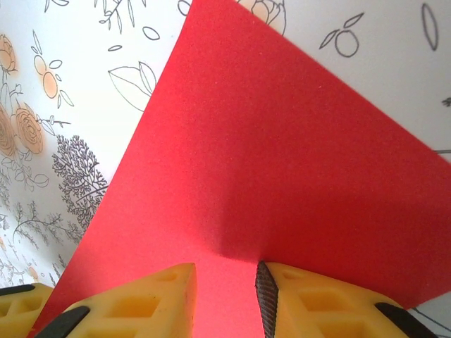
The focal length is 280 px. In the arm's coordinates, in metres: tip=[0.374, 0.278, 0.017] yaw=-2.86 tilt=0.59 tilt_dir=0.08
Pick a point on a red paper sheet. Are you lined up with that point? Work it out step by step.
Red paper sheet: pixel (257, 158)
Where the gripper would land: (235, 268)
Gap right in the image ~ 0.008 m
Gap up in the image ~ 0.041 m
Image right, in the arm's axes = (cos(yaw), sin(yaw)) = (cos(-2.86), sin(-2.86)) = (-0.961, -0.278)
Image up, in the arm's axes = (-sin(yaw), cos(yaw)) = (0.278, -0.961)
Move = gap right * image right + gap up * image up = 0.008 * (-0.961, -0.278) + 0.041 * (0.278, -0.961) = (0.004, -0.042) m
New position = tip + move = (0.374, 0.278) + (0.004, -0.042) = (0.378, 0.236) m
Length of the move = sqrt(0.004**2 + (-0.042)**2) = 0.042 m
Lined up (within 0.02 m)? 0.042 >= 0.02, so no
